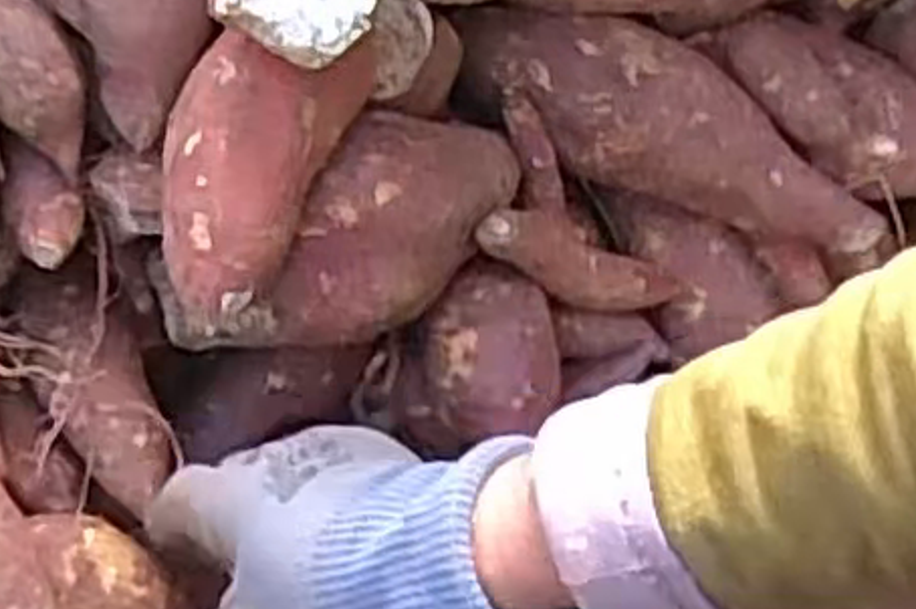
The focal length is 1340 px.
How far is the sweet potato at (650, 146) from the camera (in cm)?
60.8
